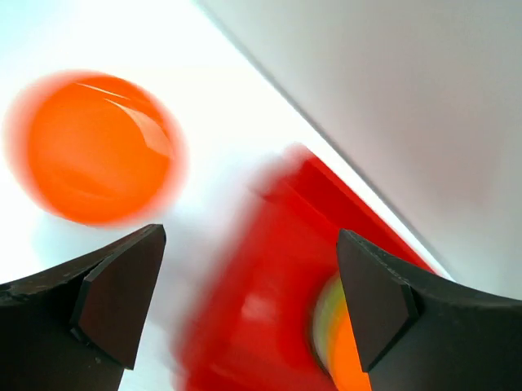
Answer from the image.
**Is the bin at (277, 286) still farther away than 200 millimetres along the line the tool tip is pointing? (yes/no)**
No

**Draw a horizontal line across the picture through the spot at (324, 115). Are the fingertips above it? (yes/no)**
No

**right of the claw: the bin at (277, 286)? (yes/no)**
Yes

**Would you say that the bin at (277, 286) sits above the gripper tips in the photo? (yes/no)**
No

